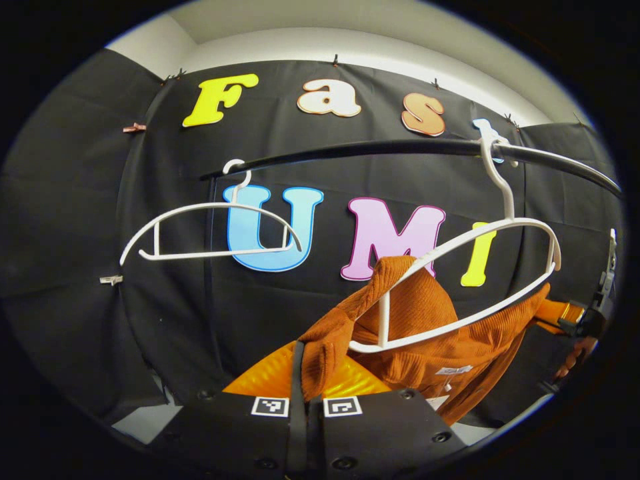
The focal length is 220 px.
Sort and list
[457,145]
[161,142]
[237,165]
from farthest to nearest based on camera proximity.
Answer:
[161,142]
[237,165]
[457,145]

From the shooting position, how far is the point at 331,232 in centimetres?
66.6

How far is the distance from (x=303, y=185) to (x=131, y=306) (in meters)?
0.911

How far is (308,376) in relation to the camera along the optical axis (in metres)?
0.085

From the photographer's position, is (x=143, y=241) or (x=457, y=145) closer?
(x=457, y=145)

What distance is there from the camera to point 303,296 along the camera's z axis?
0.657 m

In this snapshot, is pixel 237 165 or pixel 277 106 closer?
pixel 237 165

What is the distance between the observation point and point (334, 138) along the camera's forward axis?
663 millimetres

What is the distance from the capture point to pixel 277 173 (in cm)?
65.5

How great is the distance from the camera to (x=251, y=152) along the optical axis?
639mm

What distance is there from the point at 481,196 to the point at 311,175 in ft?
2.194

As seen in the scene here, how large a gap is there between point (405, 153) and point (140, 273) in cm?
94.0

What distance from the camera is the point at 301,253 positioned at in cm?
64.8

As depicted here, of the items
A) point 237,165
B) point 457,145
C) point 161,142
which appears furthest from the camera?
point 161,142

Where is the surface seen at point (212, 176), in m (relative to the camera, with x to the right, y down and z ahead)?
(-0.231, -0.159, 0.402)

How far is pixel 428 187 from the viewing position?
0.653 m

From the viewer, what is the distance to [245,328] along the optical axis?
66.7 cm

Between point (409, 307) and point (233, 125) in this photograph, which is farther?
point (233, 125)

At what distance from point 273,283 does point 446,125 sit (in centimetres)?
97.1

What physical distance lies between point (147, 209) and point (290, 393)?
2.814ft

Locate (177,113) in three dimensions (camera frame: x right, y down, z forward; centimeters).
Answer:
(-57.2, -59.9, 57.5)

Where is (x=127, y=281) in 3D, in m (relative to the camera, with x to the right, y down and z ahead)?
(-0.793, 0.192, 0.593)

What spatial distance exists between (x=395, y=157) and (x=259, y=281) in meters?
0.658
